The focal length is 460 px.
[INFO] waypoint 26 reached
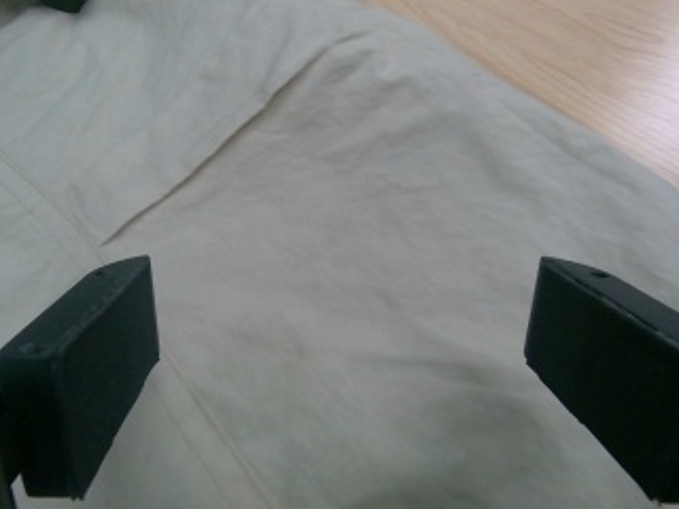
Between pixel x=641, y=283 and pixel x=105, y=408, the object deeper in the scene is pixel x=641, y=283.
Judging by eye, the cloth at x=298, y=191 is 16.4 centimeters from the camera.
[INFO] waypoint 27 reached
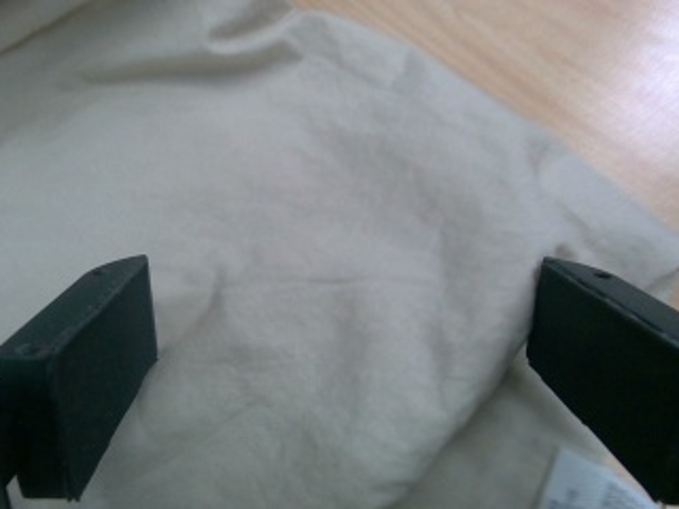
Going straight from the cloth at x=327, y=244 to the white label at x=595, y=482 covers 7.0 centimeters.
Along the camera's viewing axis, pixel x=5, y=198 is 11.5 centimeters out.
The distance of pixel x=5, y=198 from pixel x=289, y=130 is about 7.9 centimeters.
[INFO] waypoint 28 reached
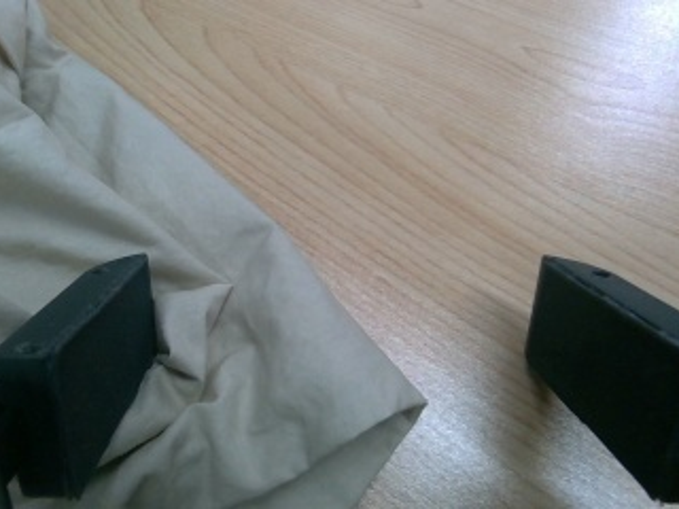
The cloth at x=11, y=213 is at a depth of 9.6 centimeters.
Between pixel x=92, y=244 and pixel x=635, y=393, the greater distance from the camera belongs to pixel x=92, y=244.
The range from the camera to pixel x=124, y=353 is 7.5 centimeters.
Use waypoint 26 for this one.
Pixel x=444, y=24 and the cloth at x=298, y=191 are 11.9 centimeters apart.
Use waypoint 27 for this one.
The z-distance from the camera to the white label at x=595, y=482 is 8.9 centimeters.
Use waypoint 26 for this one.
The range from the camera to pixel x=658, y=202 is 17.4 centimeters.
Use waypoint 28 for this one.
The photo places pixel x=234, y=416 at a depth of 8.2 centimeters.
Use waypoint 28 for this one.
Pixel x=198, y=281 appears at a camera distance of 9.5 centimeters.
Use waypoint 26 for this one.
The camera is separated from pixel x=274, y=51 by 20.1 centimeters.
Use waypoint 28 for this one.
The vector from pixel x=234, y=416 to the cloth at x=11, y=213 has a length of 6.7 centimeters.
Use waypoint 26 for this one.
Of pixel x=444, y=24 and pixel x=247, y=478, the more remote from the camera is pixel x=444, y=24.
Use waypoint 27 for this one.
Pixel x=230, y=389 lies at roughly 9.0 centimeters from the camera.
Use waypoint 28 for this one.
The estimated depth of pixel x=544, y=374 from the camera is 9.8 centimeters.
